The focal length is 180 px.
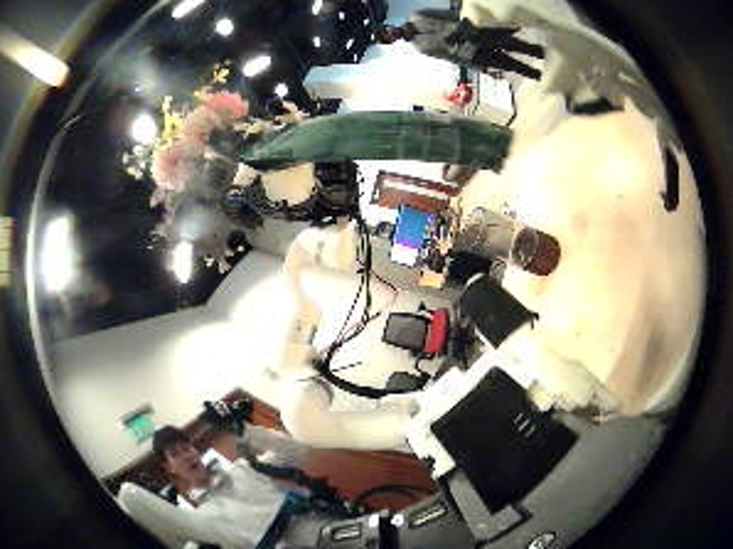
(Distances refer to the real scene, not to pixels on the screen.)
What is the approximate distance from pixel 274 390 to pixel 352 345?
0.998m

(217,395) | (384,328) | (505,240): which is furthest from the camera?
(384,328)

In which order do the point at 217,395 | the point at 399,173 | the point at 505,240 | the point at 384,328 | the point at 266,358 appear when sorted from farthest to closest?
the point at 399,173, the point at 384,328, the point at 266,358, the point at 217,395, the point at 505,240

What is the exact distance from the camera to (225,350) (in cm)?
152.7

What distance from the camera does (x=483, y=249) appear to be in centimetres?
40.0

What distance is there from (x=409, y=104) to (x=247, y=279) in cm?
504.5

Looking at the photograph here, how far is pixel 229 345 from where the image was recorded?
161.2 centimetres

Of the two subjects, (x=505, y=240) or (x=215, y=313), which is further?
(x=215, y=313)

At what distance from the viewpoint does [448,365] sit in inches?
52.93

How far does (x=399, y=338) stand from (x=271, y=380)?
1459 mm

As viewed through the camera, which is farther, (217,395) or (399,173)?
(399,173)

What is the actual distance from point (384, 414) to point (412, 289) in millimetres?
2642

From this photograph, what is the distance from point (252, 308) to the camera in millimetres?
2137

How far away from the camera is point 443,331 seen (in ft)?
5.700

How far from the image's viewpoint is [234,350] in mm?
1585

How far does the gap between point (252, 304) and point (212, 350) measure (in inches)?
33.03

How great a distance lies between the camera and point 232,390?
1177 millimetres

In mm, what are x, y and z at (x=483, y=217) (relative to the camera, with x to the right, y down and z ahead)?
(276, -132, 381)

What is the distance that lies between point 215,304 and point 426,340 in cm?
280.2

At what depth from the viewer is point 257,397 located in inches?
49.31

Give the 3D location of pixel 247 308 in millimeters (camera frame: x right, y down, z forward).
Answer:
(-1537, 454, 2118)

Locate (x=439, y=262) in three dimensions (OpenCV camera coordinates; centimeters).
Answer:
(55.1, -9.1, 135.2)
